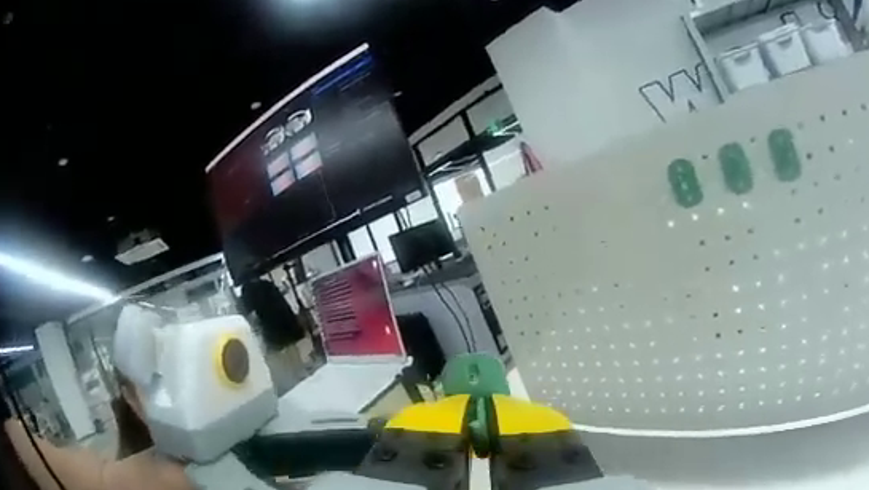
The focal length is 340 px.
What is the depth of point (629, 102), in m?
2.415
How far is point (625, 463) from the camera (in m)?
0.327
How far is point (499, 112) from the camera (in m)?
3.881
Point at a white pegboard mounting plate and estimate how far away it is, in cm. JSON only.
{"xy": [662, 356], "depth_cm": 32.3}
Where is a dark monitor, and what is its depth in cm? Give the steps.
Location: (420, 245)
Edges: (396, 255), (449, 236)
Size in pixels = √((449 − 396)² + (255 − 236)²) = 56 px
Real size ≈ 53.1 cm
Depth = focal length × real size / size in pixels = 340 × 53.1 / 56 = 322.4 cm
